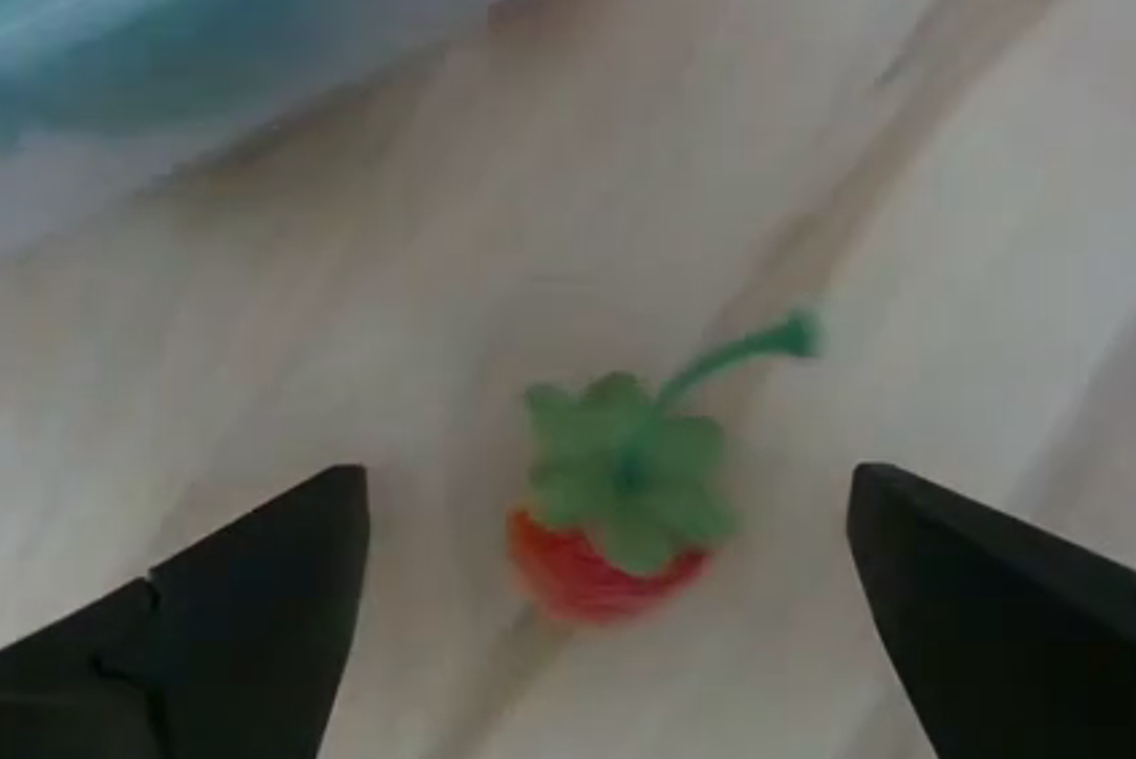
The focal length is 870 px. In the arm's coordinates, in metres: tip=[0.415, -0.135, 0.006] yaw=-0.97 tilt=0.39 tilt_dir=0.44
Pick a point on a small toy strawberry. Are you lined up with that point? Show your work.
Small toy strawberry: at (612, 513)
Spot straight below the gripper: (617, 511)
Error right in the picture ≈ -0.001 m
Error up in the picture ≈ 0.001 m
Picture right, in the arm's axes = (cos(yaw), sin(yaw)) = (cos(-0.97), sin(-0.97)) = (0.565, -0.825)
Picture up, in the arm's axes = (-sin(yaw), cos(yaw)) = (0.825, 0.565)
Move = error right × picture right + error up × picture up = -0.001 × (0.565, -0.825) + 0.001 × (0.825, 0.565) = (0.000, 0.001) m
Target = tip + move = (0.415, -0.135) + (0.000, 0.001) = (0.415, -0.134) m
Length of the move = √(0.000² + 0.001²) = 0.001 m
Lined up (within 0.02 m)? 0.001 < 0.02, so yes
